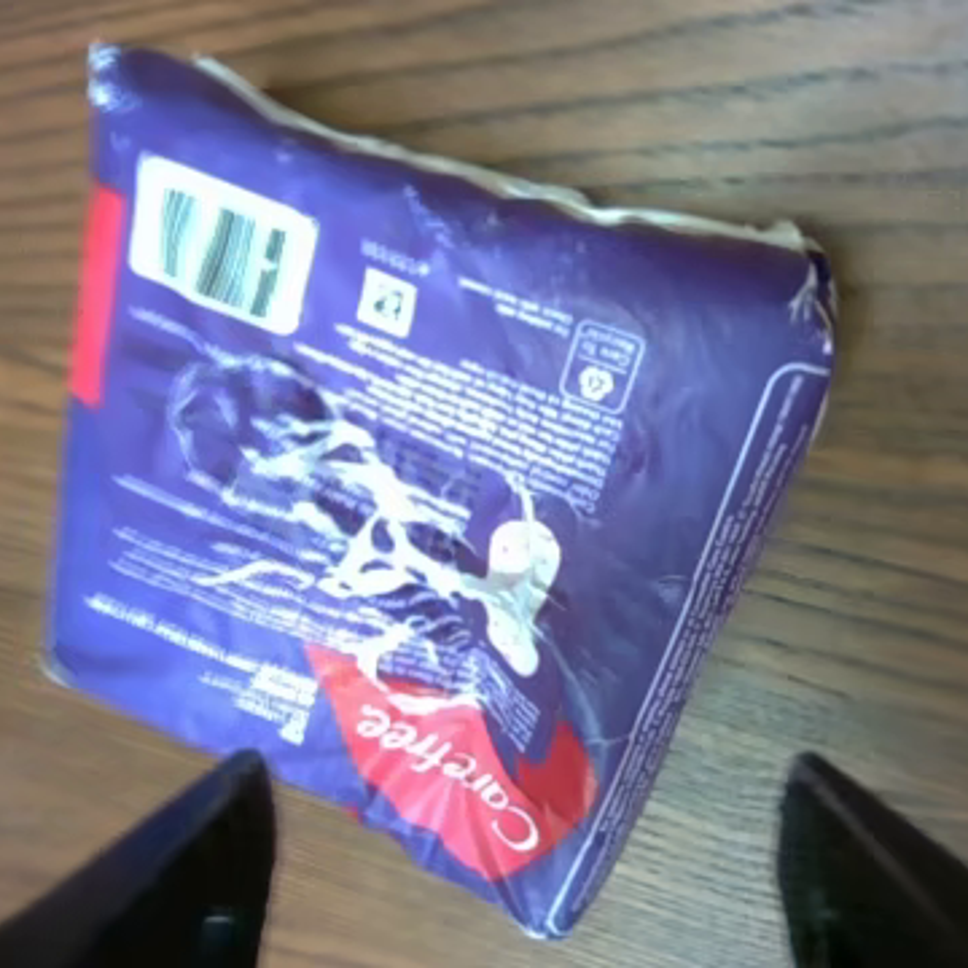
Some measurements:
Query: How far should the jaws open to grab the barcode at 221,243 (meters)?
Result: 0.02 m
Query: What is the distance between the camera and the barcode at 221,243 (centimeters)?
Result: 14 cm
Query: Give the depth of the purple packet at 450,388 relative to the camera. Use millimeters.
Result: 131 mm
